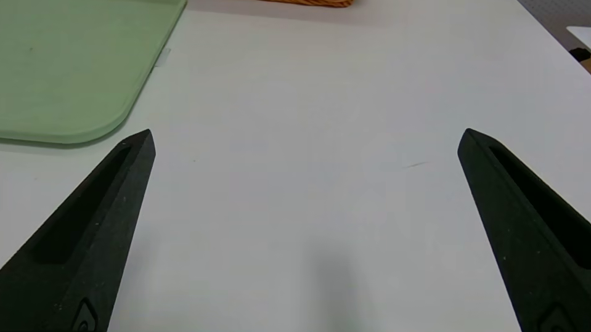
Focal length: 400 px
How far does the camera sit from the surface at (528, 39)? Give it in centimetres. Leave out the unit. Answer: 45.5
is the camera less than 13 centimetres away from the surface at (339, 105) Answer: no
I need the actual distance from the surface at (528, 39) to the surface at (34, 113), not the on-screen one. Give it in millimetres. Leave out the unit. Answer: 486
